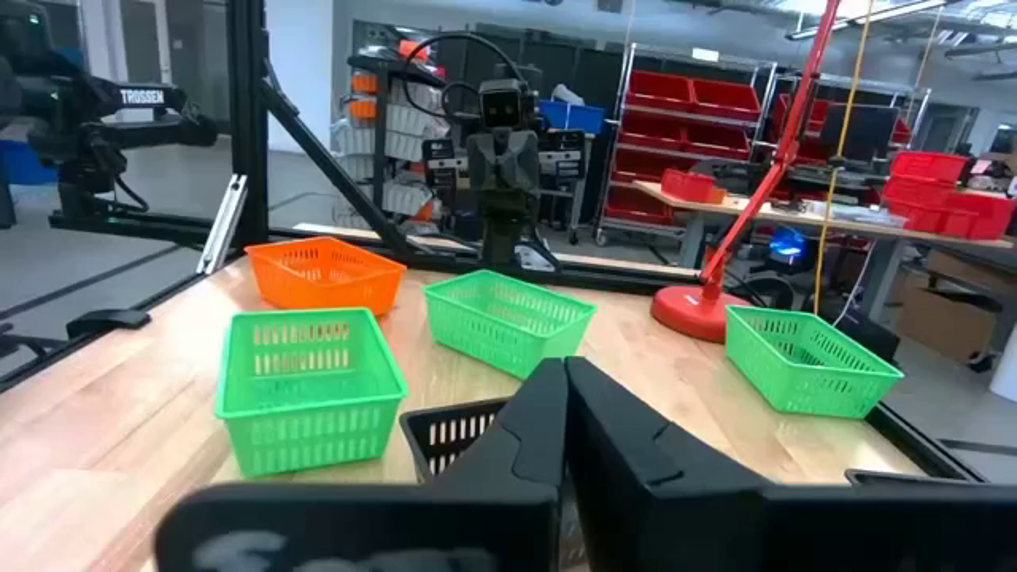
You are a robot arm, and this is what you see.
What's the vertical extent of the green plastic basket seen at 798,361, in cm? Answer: 5.8 cm
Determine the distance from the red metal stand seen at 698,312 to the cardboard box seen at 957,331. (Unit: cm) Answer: 298.7 cm
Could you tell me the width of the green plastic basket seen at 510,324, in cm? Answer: 15.3 cm
